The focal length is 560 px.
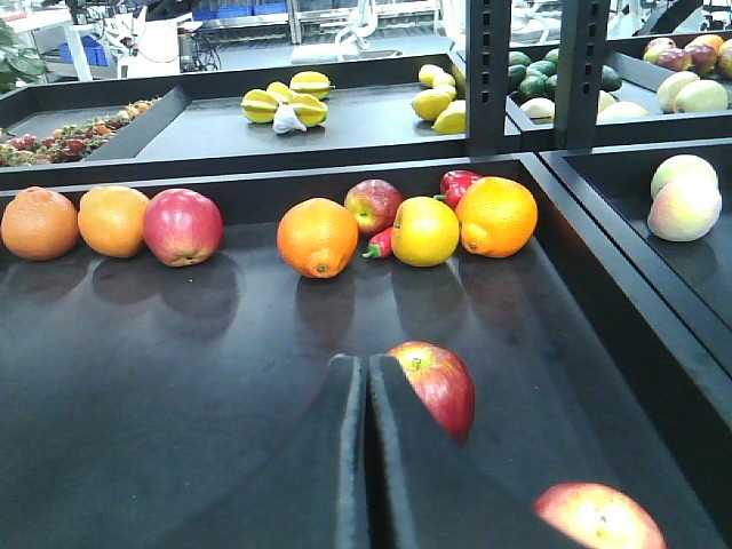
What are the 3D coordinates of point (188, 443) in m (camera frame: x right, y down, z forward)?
(-0.142, 0.151, 0.462)

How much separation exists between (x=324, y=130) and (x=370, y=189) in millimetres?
537

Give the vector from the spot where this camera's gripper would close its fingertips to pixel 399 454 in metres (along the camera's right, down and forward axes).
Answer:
(0.005, -0.002, -0.040)

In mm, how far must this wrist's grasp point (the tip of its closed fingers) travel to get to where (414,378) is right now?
279

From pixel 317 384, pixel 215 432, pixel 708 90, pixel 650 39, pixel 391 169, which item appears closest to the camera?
pixel 215 432

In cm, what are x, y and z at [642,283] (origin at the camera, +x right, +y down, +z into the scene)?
(24.1, 2.2, 49.2)

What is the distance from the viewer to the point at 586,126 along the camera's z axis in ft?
2.623

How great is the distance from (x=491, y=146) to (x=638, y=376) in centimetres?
44.3

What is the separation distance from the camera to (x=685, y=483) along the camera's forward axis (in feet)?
1.280

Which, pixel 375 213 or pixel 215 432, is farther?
pixel 375 213

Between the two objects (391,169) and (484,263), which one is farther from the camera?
(391,169)

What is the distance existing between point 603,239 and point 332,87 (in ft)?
3.440

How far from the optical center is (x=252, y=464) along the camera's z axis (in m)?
0.436

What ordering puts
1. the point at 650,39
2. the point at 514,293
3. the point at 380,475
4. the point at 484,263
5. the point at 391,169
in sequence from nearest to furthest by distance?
the point at 380,475 → the point at 514,293 → the point at 484,263 → the point at 391,169 → the point at 650,39

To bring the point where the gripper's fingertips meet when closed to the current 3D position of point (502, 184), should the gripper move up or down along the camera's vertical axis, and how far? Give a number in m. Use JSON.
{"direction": "up", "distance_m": 0.115}

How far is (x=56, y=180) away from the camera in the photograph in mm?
877

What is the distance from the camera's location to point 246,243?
753mm

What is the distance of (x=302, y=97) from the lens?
4.063 feet

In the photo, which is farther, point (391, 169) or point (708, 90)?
point (708, 90)

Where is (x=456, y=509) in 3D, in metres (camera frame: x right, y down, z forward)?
(0.011, 0.030, 0.067)

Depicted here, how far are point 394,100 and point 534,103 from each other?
19.23 inches

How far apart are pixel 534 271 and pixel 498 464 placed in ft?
0.951

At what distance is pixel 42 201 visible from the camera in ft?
2.400

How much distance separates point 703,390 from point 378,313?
31.2 cm

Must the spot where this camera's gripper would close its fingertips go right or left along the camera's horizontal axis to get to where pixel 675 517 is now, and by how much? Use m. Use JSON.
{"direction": "right", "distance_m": 0.203}

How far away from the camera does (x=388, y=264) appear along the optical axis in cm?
70.1

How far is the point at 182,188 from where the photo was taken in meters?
0.779
